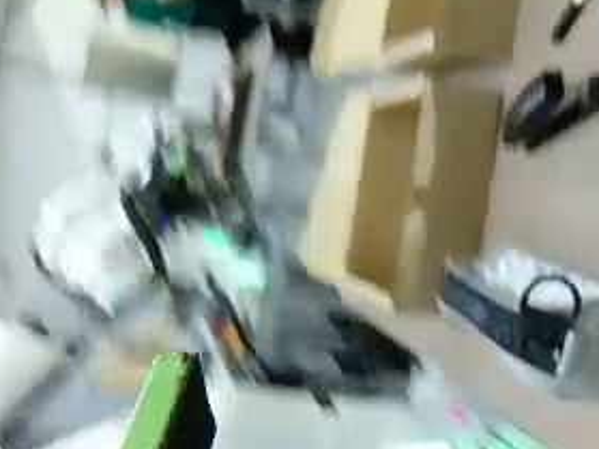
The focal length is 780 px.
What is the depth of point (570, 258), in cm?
62.9
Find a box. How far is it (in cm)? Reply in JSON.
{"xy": [378, 226], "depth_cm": 94.2}
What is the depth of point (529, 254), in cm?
69.4
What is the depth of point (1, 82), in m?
5.560
